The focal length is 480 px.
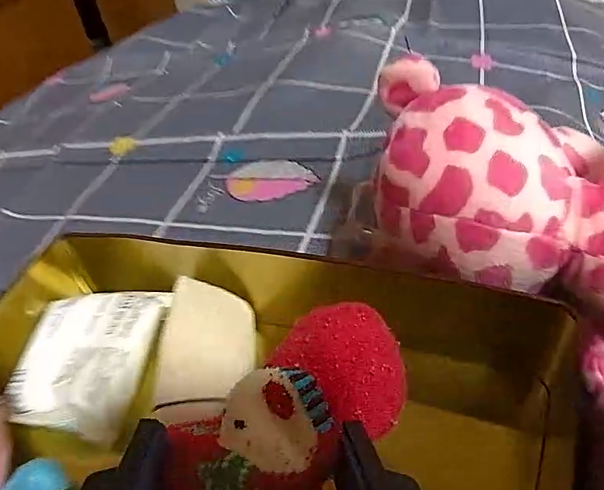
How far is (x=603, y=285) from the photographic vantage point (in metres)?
0.15

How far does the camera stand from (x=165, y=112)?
467 mm

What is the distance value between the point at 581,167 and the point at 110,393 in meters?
0.23

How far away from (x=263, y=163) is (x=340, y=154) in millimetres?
57

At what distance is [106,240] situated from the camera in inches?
9.77

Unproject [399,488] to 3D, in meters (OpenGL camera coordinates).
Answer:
(0.021, -0.048, -0.086)

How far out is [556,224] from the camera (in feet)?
0.52

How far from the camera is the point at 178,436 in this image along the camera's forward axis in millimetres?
105

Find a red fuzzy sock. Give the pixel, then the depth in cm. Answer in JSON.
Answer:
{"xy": [329, 359], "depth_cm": 12.3}

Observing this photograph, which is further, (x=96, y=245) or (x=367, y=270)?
(x=96, y=245)

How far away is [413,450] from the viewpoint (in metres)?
0.18

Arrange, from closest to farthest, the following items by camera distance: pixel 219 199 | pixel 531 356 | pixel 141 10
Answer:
pixel 531 356 < pixel 219 199 < pixel 141 10

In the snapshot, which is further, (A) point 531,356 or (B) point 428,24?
(B) point 428,24

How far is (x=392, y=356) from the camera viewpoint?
13.2 centimetres

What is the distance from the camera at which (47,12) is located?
0.84m

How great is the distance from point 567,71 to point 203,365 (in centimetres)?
45.9

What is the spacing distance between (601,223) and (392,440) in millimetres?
121

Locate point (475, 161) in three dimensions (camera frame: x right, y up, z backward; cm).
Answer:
(6.3, 3.1, -16.4)

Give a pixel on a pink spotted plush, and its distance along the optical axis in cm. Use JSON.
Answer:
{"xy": [562, 196], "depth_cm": 16.1}
